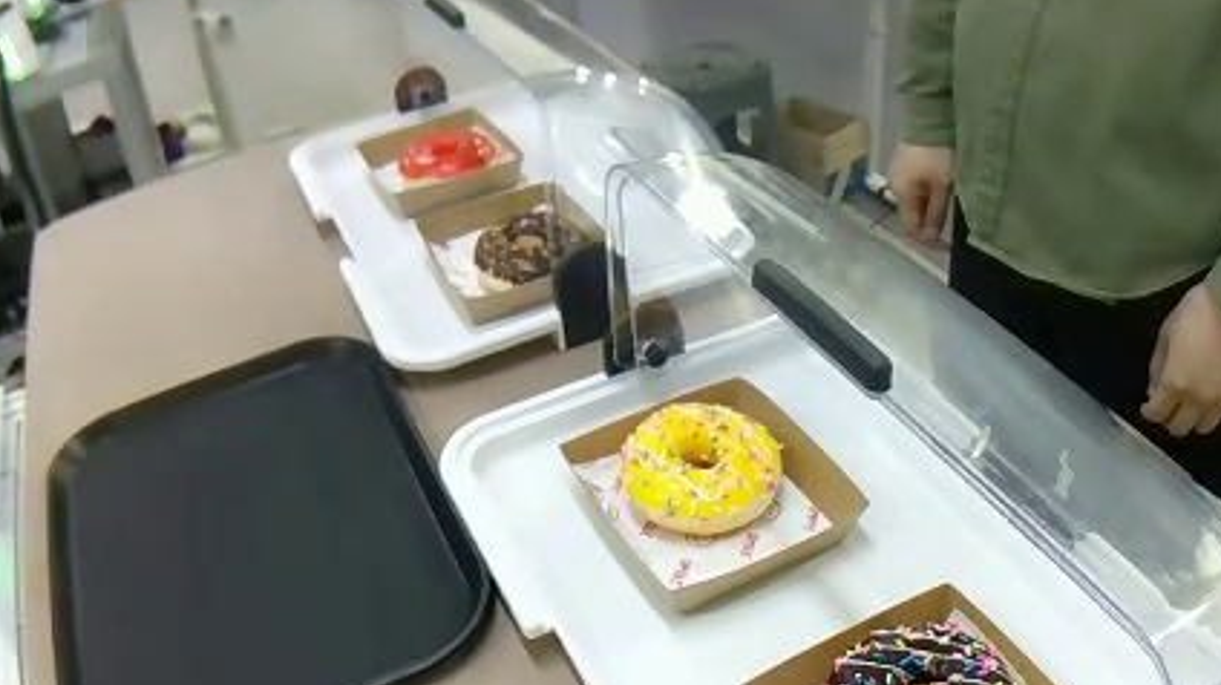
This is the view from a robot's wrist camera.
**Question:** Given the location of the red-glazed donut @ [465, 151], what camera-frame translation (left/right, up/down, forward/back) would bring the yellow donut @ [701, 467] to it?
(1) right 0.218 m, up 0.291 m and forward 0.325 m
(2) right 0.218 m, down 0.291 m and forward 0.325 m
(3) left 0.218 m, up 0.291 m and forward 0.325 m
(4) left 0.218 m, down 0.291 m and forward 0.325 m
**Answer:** (3) left 0.218 m, up 0.291 m and forward 0.325 m

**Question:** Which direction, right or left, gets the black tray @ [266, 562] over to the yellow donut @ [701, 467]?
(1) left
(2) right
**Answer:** (2) right

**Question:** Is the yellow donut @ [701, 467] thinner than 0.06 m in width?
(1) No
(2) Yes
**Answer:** (1) No

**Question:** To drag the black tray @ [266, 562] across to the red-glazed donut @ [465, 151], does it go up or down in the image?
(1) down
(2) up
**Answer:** (2) up

